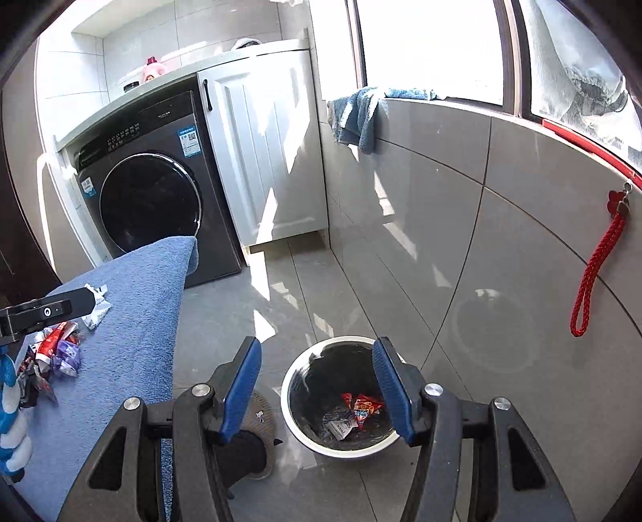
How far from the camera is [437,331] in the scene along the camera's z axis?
1.374ft

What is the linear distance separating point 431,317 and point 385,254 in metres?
0.20

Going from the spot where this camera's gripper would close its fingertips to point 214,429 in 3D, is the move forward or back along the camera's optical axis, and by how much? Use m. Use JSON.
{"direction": "back", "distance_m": 0.068}

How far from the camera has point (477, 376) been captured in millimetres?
307

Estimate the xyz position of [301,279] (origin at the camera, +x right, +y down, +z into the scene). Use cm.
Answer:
(-6.8, 0.0, 105.5)

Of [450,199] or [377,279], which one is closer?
[450,199]

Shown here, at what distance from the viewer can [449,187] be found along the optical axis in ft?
0.94

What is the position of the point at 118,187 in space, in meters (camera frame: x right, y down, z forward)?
(-0.769, -0.357, 0.674)

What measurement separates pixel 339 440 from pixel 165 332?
0.45 m

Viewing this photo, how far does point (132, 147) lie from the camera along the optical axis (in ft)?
2.01

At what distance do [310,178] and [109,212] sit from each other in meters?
0.87

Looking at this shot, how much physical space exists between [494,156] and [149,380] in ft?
1.56

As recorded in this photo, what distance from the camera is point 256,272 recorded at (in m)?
1.12

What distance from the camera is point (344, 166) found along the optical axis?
0.68 meters

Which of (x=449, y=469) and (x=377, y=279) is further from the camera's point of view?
(x=377, y=279)

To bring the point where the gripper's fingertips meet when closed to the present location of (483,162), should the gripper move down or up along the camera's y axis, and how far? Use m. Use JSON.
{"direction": "up", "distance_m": 0.169}

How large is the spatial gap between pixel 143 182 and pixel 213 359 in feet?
2.33

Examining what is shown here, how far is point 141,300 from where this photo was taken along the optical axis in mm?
340

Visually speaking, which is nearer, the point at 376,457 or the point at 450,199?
the point at 450,199

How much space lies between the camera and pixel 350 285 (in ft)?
3.29

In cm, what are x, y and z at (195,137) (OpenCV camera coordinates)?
(-43.1, -50.2, 69.0)

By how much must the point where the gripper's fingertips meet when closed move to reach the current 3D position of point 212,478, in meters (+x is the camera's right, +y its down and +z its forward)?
(-0.027, 0.013, -0.087)

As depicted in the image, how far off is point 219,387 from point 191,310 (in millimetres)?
1039

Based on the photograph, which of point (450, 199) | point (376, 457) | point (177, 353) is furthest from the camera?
point (177, 353)

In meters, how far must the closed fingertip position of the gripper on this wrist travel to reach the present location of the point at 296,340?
0.73

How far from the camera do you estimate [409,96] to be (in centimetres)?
36.7

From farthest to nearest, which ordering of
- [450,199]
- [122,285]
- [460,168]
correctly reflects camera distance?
[122,285]
[450,199]
[460,168]
